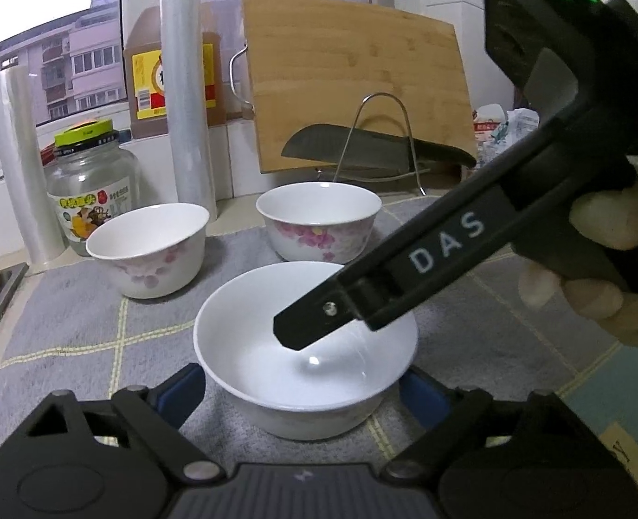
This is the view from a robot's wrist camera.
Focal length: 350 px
<question>Along the viewing direction, how far away is the surface at (419, 0)? Use inches. Digits only.</question>
<answer>21.7</answer>
<question>What distance separates the surface at (52, 185) from the camera? Use inches. Digits only.</question>
<answer>11.5</answer>
<question>Tell me how far into the scene the surface at (366, 162) sits, measured from the camera. Use inches. Digits only.</question>
<answer>17.4</answer>
